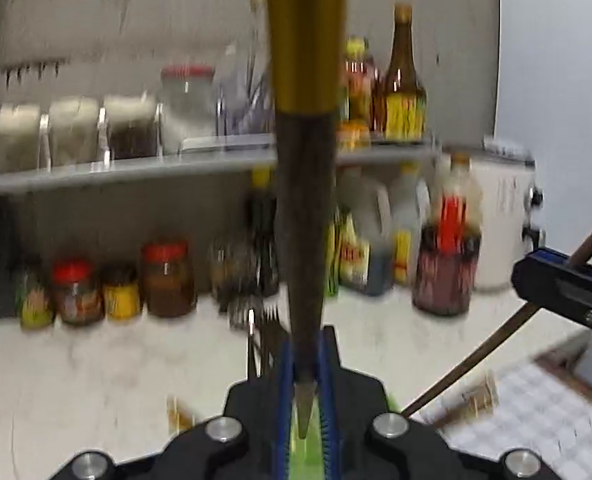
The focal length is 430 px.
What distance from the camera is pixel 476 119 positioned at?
0.946 meters

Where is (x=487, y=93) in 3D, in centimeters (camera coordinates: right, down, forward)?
(47.4, -36.4, 93.6)

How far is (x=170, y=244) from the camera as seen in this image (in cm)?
70.6

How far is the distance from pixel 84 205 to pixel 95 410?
35.3cm

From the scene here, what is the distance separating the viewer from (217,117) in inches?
25.36

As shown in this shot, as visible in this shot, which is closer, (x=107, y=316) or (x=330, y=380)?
(x=330, y=380)

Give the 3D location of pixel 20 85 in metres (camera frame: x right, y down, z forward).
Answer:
(-0.457, -0.256, 0.565)

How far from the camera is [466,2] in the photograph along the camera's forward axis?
833mm

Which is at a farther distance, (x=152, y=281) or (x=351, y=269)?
(x=351, y=269)

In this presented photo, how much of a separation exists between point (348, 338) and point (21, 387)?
0.524 metres

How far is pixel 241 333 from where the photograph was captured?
0.696 meters

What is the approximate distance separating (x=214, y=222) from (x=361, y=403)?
708 mm

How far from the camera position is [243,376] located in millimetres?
586

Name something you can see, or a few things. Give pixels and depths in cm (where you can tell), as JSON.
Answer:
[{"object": "white checked table cloth", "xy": [565, 441], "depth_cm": 42.1}, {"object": "dark wooden chopstick", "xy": [306, 220]}]

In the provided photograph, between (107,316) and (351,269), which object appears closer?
(107,316)

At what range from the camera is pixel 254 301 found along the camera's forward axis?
2.415 feet

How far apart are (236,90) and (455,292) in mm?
505

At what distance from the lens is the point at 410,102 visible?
0.715 m
